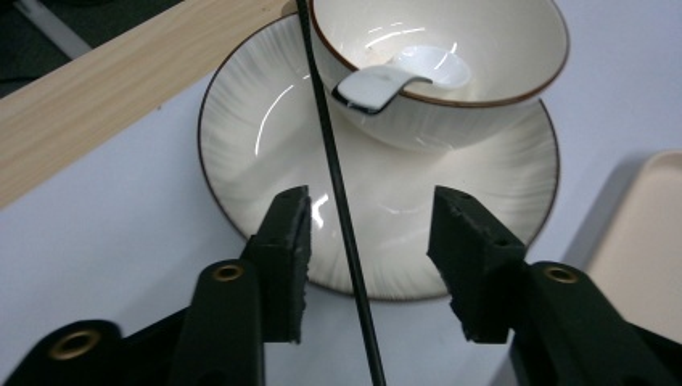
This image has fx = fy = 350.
Query: What's the distance from my viewpoint to the thin black chopstick at (341, 200) in centimeters?
Result: 18.3
Query: What is the distance between the camera and the wooden strip at (97, 103) in centimeters?
Result: 23.3
Query: Which is at a greater distance from the camera, the white spoon at (394, 76) or the spot at (327, 111)?
Result: spot at (327, 111)
Query: Camera distance of the spot at (499, 41) in centimeters?
Result: 18.6
Query: Check if the spot at (148, 135) is closer to camera than the spot at (169, 60). Yes or no?
Result: Yes
Query: Distance, the white spoon at (394, 76) to the wooden strip at (97, 103) in centimeters?
Result: 21.5
Query: The spot at (140, 114) — depth in centimeters?
Result: 23.2
